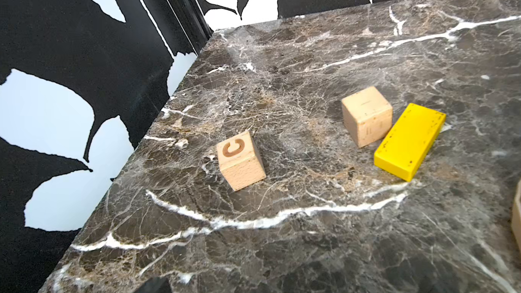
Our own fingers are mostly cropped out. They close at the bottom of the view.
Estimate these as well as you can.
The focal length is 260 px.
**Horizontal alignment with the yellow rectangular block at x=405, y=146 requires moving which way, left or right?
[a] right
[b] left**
a

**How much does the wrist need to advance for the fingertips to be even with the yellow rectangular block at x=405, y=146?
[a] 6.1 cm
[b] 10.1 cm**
b

